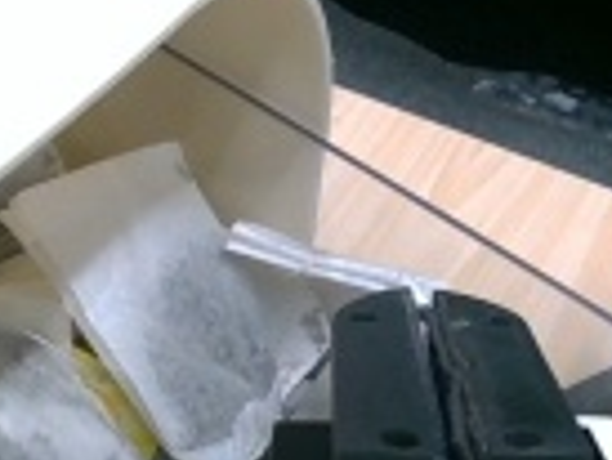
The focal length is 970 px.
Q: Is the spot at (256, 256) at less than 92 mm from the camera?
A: No.
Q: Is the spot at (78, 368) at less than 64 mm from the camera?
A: No.
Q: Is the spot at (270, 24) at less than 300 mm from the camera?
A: Yes.
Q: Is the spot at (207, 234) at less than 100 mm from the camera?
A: No.
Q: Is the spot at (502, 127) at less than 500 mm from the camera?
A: No.
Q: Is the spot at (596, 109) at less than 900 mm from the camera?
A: No.
